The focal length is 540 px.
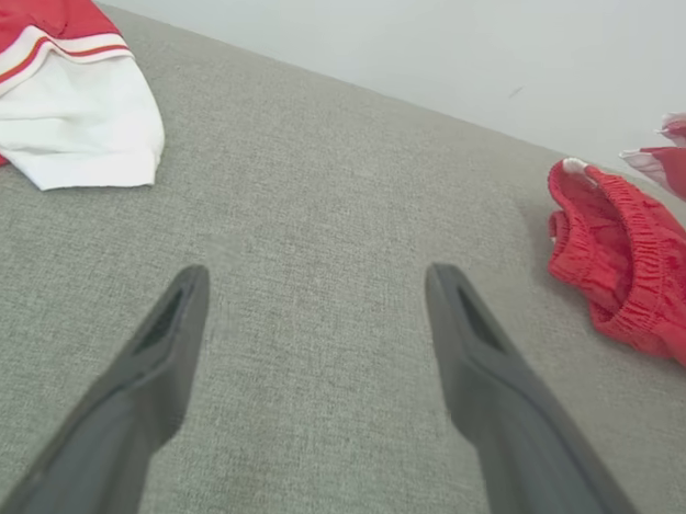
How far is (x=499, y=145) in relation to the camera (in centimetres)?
48.4

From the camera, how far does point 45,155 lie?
0.828 feet

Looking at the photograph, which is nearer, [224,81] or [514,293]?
[514,293]

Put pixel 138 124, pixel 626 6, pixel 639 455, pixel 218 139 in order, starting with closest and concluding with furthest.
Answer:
pixel 639 455, pixel 138 124, pixel 218 139, pixel 626 6

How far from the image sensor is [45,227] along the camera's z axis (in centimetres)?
23.4

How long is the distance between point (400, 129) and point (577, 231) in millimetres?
168

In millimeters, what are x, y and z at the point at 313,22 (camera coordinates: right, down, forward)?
(-34, -271, 621)

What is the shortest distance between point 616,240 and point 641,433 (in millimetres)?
108

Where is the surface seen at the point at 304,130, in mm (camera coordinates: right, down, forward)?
(-26, -87, 369)

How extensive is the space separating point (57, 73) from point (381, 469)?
0.258 metres

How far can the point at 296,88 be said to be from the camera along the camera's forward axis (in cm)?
42.8

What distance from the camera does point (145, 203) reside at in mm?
263

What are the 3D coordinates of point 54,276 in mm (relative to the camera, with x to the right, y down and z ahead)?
(-122, 8, 220)

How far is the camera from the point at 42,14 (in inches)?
11.61

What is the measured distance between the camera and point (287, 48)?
63.8 centimetres

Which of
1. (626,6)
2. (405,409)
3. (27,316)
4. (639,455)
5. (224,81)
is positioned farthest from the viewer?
(626,6)

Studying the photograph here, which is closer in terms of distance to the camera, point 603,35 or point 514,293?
point 514,293

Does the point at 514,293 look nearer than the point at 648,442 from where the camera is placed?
No

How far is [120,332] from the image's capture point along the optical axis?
21.3 cm

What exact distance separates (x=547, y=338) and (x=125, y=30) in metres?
0.382

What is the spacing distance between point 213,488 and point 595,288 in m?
0.231

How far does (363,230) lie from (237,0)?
43.0 cm

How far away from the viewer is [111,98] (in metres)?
0.301
